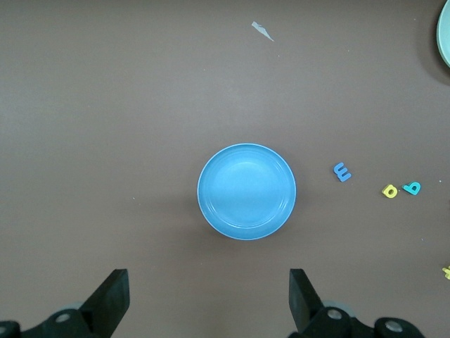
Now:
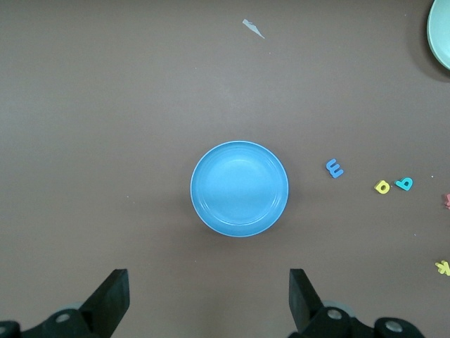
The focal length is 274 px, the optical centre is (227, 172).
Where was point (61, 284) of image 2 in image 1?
[65, 286]
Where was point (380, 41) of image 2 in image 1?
[389, 45]
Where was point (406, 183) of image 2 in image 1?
[414, 187]
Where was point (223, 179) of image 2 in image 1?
[230, 181]
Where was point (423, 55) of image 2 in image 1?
[432, 59]
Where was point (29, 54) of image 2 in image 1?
[37, 54]
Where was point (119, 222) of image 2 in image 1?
[124, 224]
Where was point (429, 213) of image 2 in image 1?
[437, 218]
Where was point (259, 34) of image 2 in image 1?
[268, 36]
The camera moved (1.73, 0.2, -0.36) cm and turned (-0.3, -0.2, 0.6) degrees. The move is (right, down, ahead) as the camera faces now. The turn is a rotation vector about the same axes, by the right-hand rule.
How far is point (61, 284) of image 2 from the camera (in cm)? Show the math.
Match in image 1: (65, 286)
Lens distortion: small
With the camera's turn undone = (65, 286) rotated by (0.3, 0.2, -0.6) degrees = (68, 286)
Parallax in x = 68 - 61 = 7 px, too small to triangulate
Estimated depth ≈ 61.2 cm
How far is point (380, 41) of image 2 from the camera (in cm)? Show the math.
Match in image 1: (389, 45)
Lens distortion: small
With the camera's turn undone = (389, 45) rotated by (0.3, 0.2, -0.6) degrees = (389, 41)
Parallax in x = 389 - 380 = 9 px, too small to triangulate
Estimated depth ≈ 53.4 cm
